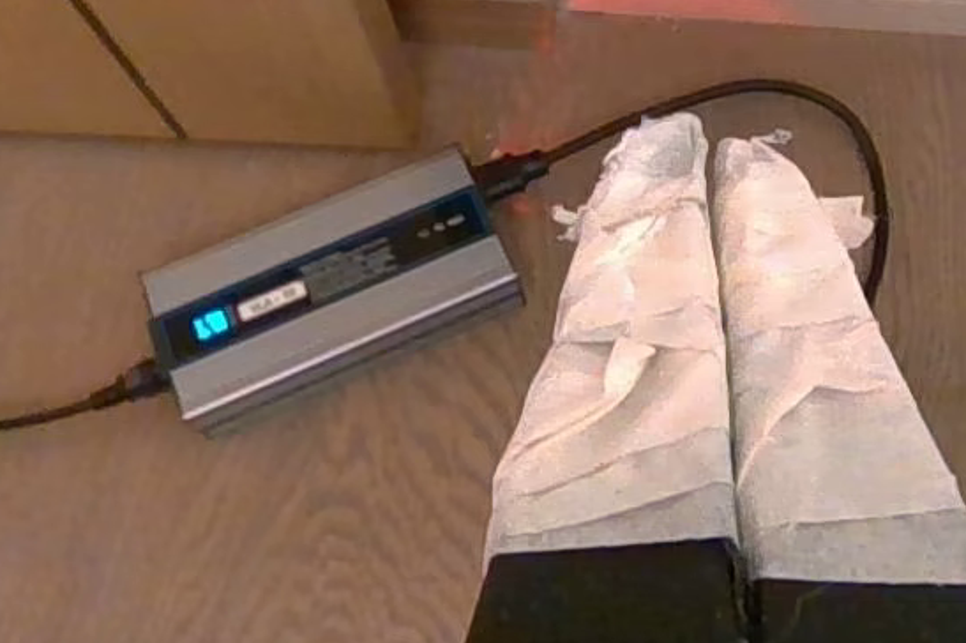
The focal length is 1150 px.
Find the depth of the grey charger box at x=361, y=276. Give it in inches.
Roughly 29 in.

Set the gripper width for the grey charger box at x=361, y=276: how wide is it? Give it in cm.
That'd be about 11 cm.

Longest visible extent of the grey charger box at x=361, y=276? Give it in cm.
It comes to about 23 cm.

